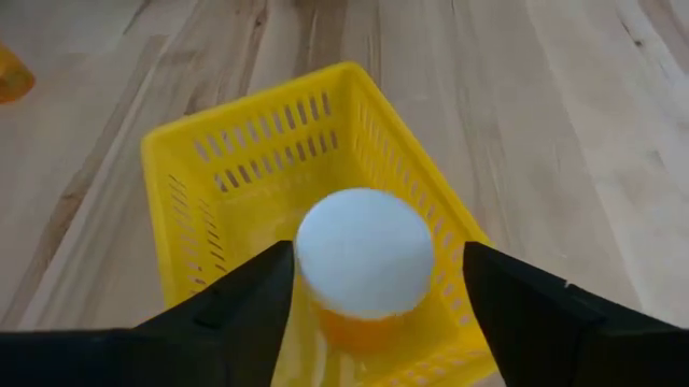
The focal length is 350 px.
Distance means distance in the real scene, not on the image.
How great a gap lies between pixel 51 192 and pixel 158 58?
0.437ft

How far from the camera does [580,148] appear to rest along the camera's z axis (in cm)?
21.2

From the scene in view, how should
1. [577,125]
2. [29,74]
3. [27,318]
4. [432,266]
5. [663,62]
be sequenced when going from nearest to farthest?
1. [432,266]
2. [27,318]
3. [577,125]
4. [663,62]
5. [29,74]

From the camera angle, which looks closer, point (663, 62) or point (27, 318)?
point (27, 318)

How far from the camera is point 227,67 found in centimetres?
27.5

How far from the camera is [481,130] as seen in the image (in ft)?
0.738

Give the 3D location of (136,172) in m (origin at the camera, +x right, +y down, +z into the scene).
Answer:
(-0.141, -0.014, 0.225)

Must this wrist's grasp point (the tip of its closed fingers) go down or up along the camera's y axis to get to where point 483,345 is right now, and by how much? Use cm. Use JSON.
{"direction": "down", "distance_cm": 3.3}

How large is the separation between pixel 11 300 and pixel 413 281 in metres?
0.220

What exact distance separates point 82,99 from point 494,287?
31.8cm

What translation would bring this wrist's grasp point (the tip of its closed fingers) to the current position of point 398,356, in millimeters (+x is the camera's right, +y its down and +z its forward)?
(11, 55, 48)

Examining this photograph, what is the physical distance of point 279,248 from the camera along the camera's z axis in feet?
0.323

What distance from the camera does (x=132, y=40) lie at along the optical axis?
0.988ft

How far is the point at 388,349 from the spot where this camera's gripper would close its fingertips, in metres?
0.073

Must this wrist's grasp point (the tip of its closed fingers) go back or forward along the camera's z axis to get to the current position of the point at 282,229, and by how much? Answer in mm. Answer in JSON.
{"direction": "forward", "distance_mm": 85}

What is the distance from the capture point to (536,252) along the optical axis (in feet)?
0.591

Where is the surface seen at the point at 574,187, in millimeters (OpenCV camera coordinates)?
(128, -4, 198)

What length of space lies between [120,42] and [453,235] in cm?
32.9

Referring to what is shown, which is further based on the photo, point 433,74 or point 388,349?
point 433,74

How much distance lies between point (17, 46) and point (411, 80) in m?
0.348

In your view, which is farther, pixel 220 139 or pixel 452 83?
pixel 452 83

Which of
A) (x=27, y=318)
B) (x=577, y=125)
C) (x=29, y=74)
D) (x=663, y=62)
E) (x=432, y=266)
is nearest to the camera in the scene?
(x=432, y=266)

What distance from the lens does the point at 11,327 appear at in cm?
17.8

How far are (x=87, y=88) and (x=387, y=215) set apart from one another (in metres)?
0.287

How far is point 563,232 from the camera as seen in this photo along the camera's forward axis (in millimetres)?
185

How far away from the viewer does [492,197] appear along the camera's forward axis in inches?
7.84

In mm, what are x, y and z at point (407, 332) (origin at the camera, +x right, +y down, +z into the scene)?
(26, 65, 162)
